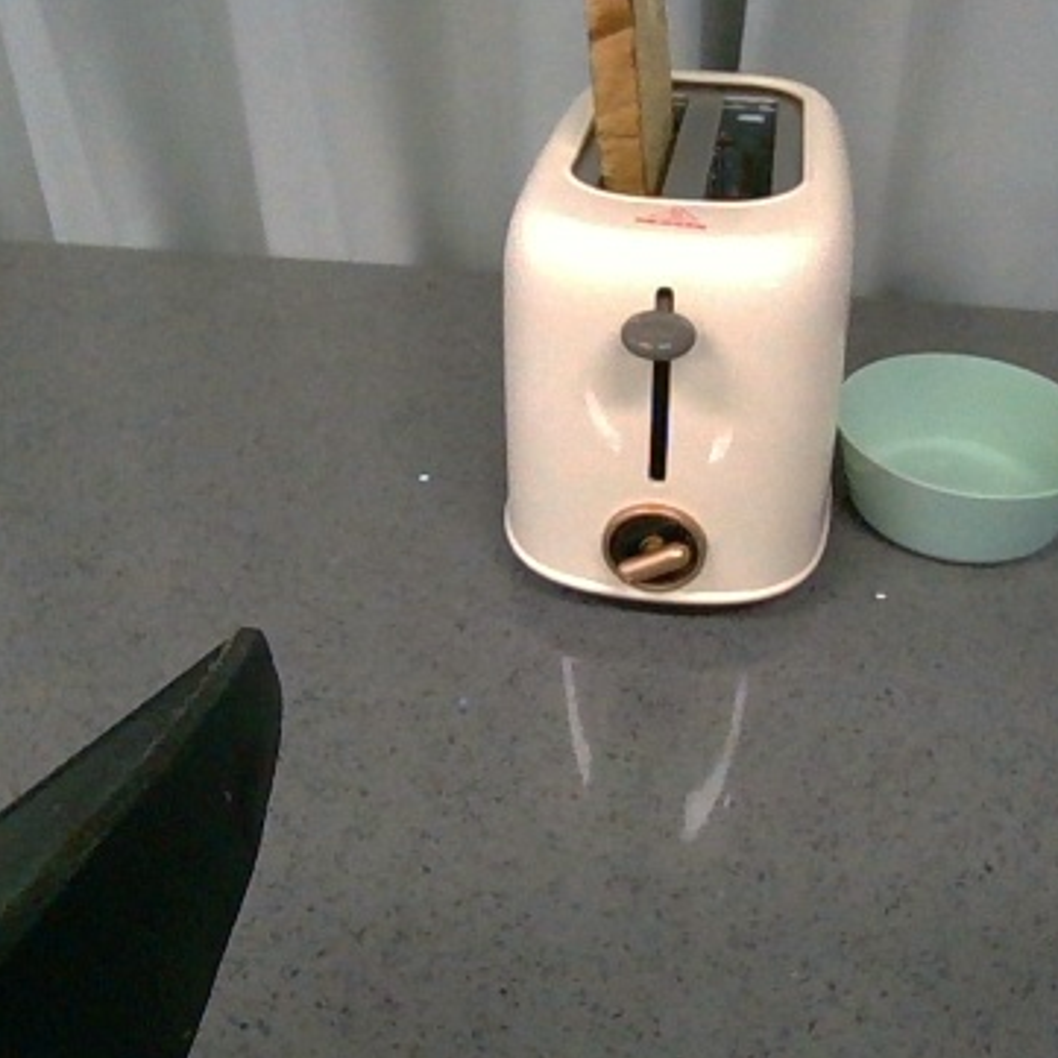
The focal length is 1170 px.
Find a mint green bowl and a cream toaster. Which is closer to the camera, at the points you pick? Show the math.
Mint green bowl: at (971, 452), depth ≈ 56.9 cm
Cream toaster: at (678, 315), depth ≈ 37.6 cm
Depths: 37.6 < 56.9
Closer to the camera: cream toaster
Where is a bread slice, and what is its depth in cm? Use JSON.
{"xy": [625, 21], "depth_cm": 41.0}
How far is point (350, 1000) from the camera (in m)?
0.328
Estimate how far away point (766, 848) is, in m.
0.376
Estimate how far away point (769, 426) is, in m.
0.412
